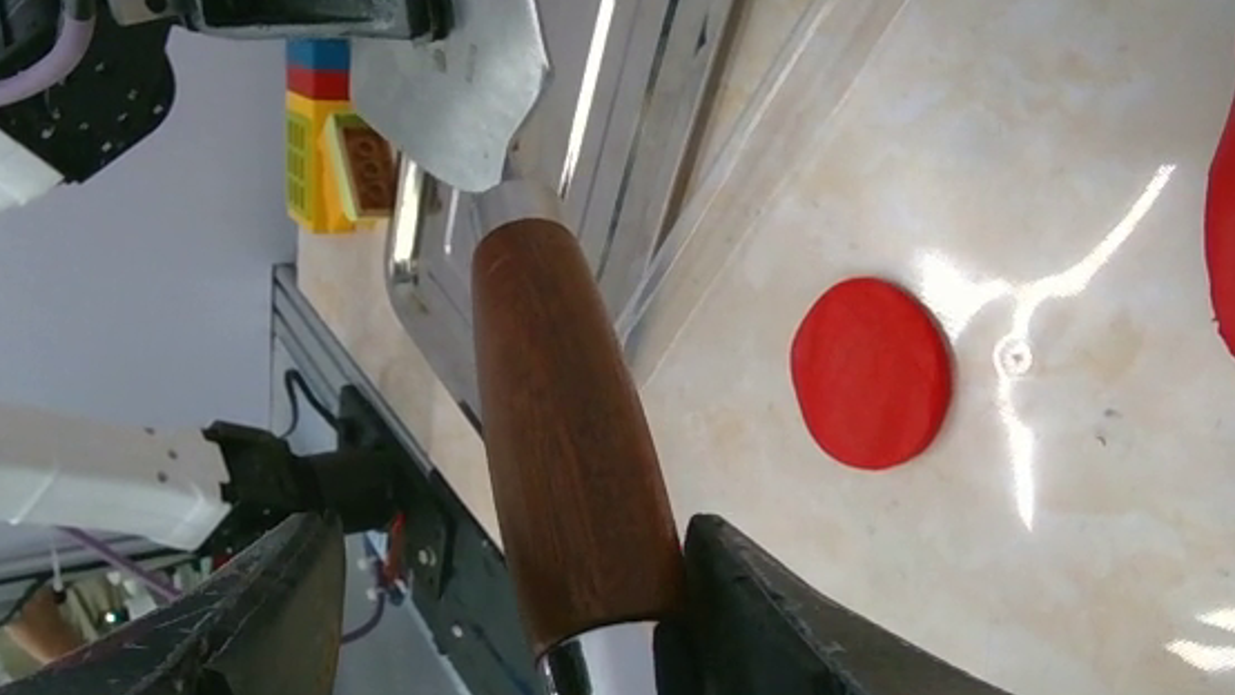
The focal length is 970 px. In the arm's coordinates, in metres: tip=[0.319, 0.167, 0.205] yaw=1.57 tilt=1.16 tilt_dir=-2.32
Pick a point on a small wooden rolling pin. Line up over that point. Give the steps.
Small wooden rolling pin: at (591, 533)
Spot straight below the gripper: (1156, 405)
Offset right in the image ≈ 0.020 m (as if seen from straight overhead; perspective puts the point's pixel left of the landing spot)
Offset up in the image ≈ 0.005 m (as if seen from straight overhead; perspective puts the point's pixel below the landing spot)
Image right, in the arm's axes = (cos(yaw), sin(yaw)) = (cos(1.57), sin(1.57)) = (0.001, 1.000)
Image up, in the arm's axes = (-sin(yaw), cos(yaw)) = (-1.000, 0.001)
Move = offset right × image right + offset up × image up = 0.020 × (0.001, 1.000) + 0.005 × (-1.000, 0.001) = (-0.005, 0.020) m
Goal = tip + move = (0.319, 0.167) + (-0.005, 0.020) = (0.314, 0.187) m
Length of the move = √((-0.005)² + 0.020²) = 0.021 m
Lined up to begin with (within 0.02 m)? 0.021 ≥ 0.02, so no
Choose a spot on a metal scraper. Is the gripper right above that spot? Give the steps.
Metal scraper: at (446, 90)
Spot straight below the gripper: (1156, 405)
Offset right in the image ≈ -0.084 m
Offset up in the image ≈ 0.075 m
Image right, in the arm's axes = (cos(yaw), sin(yaw)) = (cos(1.57), sin(1.57)) = (0.001, 1.000)
Image up, in the arm's axes = (-sin(yaw), cos(yaw)) = (-1.000, 0.001)
Move = offset right × image right + offset up × image up = -0.084 × (0.001, 1.000) + 0.075 × (-1.000, 0.001) = (-0.075, -0.084) m
Goal = tip + move = (0.319, 0.167) + (-0.075, -0.084) = (0.244, 0.083) m
Length of the move = √((-0.075)² + (-0.084)²) = 0.113 m
Lined up (within 0.02 m)? 0.113 ≥ 0.02, so no
